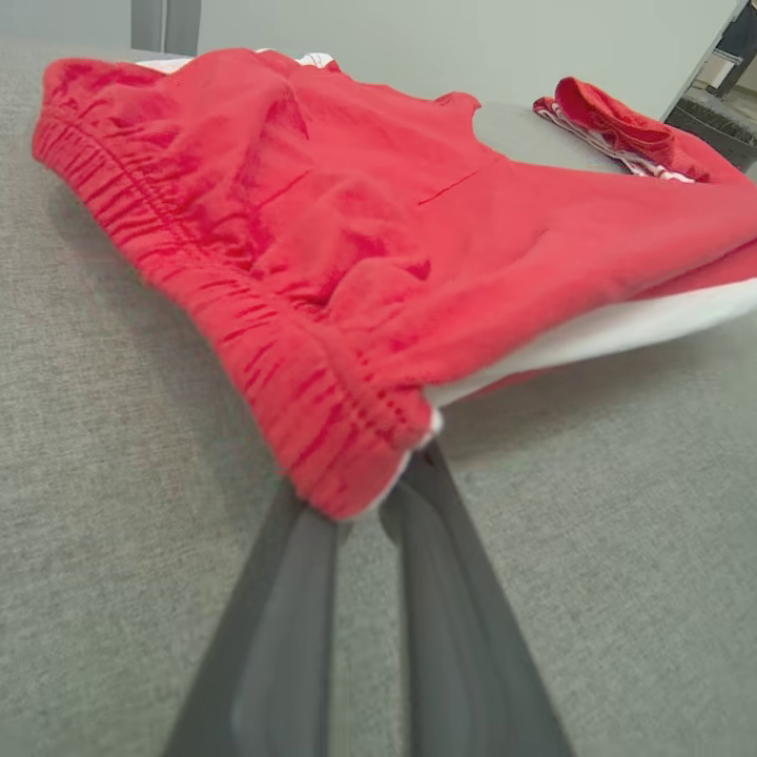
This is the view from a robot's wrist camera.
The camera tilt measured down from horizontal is 48°.
